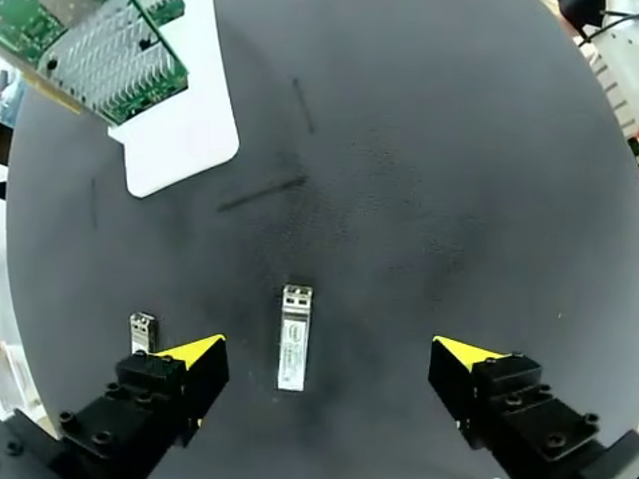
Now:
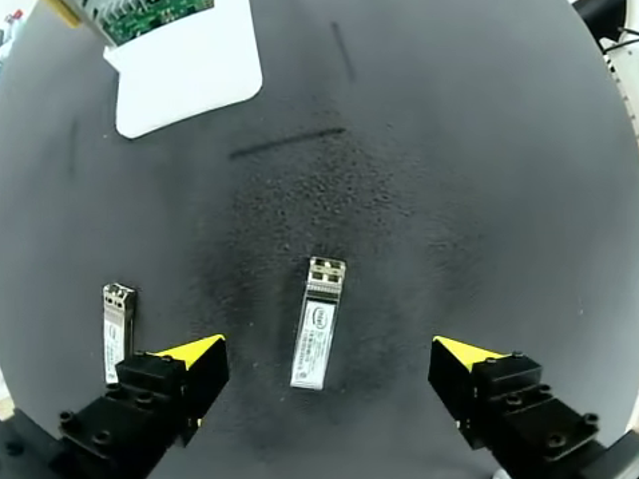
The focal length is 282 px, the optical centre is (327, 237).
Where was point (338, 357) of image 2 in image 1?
[316, 365]
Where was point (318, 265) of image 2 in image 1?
[290, 292]
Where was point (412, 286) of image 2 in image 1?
[374, 304]
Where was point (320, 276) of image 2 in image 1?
[292, 300]
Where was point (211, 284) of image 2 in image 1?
[213, 310]
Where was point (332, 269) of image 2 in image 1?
[301, 295]
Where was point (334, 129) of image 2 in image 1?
[298, 178]
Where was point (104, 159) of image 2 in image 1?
[122, 214]
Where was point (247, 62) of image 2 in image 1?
[225, 126]
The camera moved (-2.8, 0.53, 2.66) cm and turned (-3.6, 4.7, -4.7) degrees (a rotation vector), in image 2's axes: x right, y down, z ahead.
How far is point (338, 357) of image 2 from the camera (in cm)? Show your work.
Same point in image 1: (316, 365)
Lens distortion: too large to triangulate
Estimated depth: about 11.8 cm
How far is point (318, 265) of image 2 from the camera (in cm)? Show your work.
Same point in image 1: (290, 292)
Lens distortion: small
With the camera's turn undone = (290, 292) rotated by (3.6, -4.7, 4.7) degrees = (263, 270)
Parallax in x = 263 - 318 = -55 px
Pixels from centre = 263 - 327 = -64 px
Depth = (focal length * move right - pixels from centre * move ahead) / parallax = (282 * (-2.8) - (-64) * 2.66) / (-55) = (-789.6 - (-170.24)) / (-55) = -619.36 / (-55) = 11.3 cm
